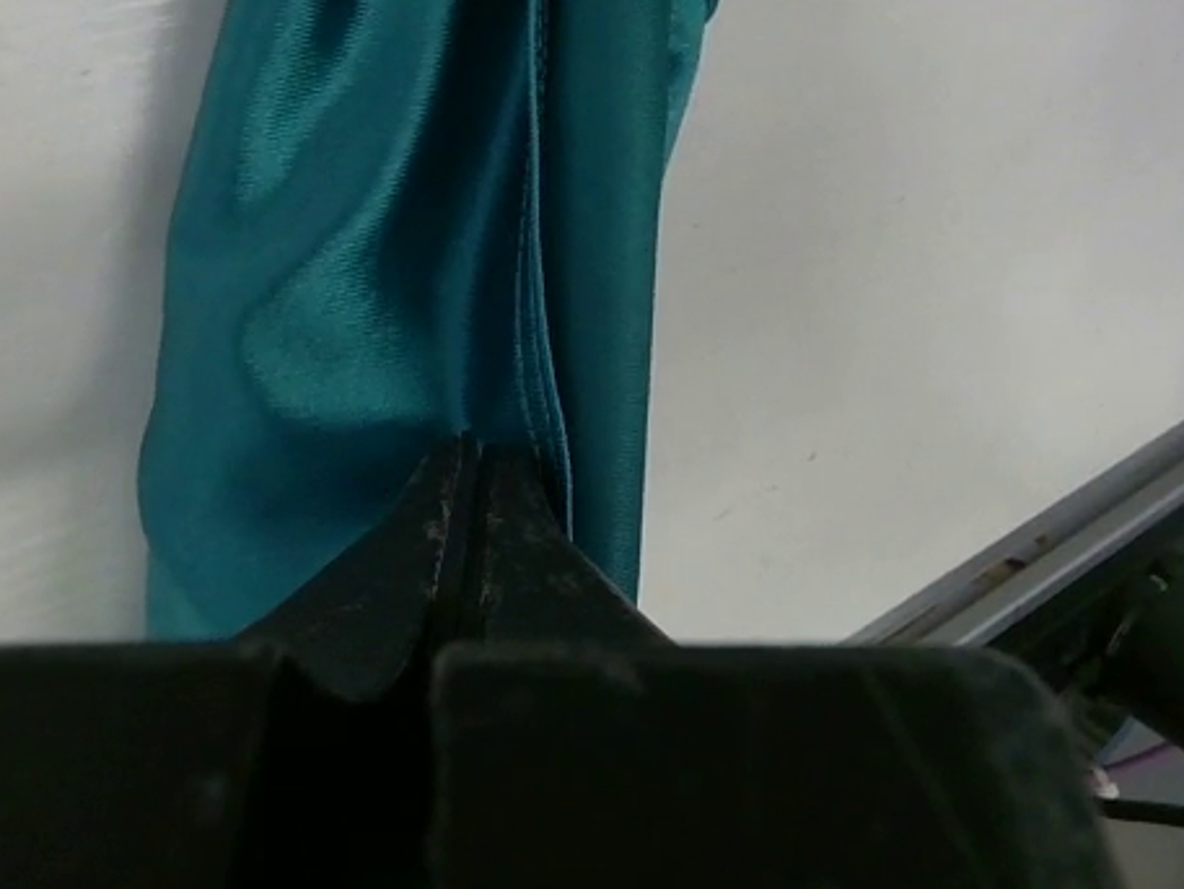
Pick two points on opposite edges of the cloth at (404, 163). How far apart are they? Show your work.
True size ~ 6.9 cm
Endpoints: (195, 129), (657, 205)
Size in the image = sqrt((657 - 195)**2 + (205 - 129)**2) = 468 px
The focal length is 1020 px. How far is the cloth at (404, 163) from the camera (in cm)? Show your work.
Distance = focal length * true size / size in the image = 1020 * 6.9 / 468 = 15.0 cm
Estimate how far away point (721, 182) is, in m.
0.22
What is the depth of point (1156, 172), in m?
0.31
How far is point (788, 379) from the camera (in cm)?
25.3
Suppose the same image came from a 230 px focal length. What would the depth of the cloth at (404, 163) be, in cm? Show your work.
Distance = focal length * true size / size in the image = 230 * 6.9 / 468 = 3.4 cm
